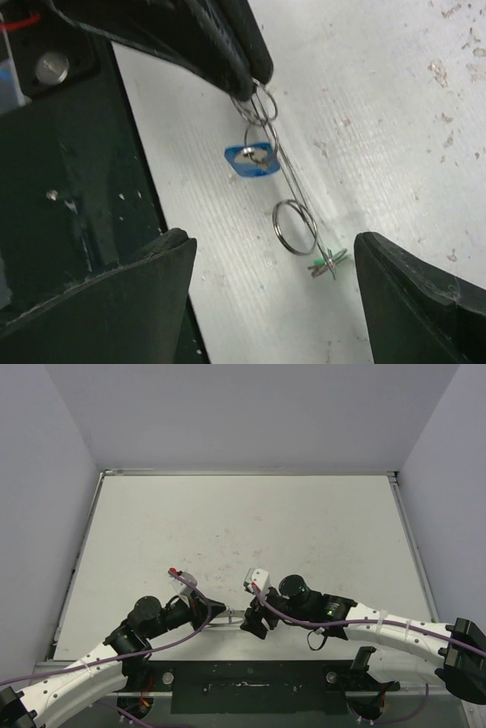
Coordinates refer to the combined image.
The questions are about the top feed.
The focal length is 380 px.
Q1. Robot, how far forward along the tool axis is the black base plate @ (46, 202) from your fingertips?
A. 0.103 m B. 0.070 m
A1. A. 0.103 m

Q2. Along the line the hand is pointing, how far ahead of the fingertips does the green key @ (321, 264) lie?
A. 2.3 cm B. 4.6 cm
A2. B. 4.6 cm

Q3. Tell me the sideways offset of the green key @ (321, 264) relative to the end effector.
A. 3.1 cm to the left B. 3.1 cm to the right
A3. B. 3.1 cm to the right

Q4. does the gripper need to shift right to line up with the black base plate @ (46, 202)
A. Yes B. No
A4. B. No

